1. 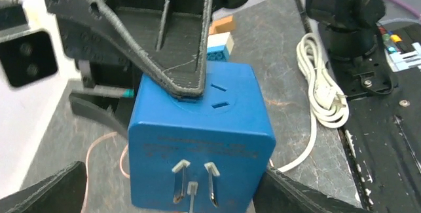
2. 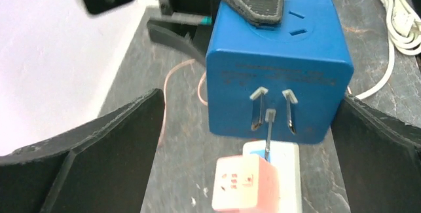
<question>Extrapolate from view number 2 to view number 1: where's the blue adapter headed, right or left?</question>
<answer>left</answer>
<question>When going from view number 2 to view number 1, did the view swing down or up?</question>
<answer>up</answer>
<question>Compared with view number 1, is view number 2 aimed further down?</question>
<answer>yes</answer>
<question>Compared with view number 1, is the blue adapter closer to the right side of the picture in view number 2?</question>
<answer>yes</answer>
